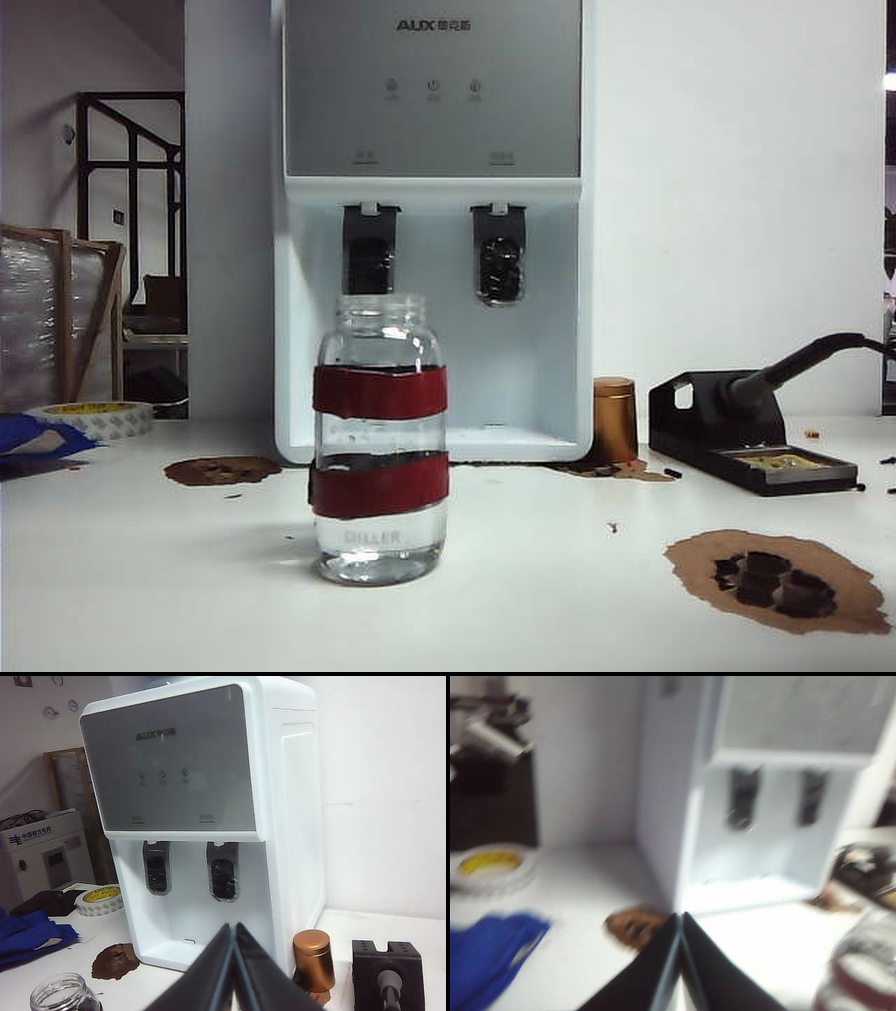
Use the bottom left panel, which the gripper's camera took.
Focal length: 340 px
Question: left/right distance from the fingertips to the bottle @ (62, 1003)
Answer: left by 13.4 centimetres

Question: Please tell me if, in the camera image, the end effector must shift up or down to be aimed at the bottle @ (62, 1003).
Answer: down

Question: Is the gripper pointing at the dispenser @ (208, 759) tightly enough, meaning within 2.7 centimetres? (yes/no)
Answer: no

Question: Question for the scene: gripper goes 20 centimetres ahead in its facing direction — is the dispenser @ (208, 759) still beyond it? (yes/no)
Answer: yes

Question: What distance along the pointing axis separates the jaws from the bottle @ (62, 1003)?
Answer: 11.5 centimetres

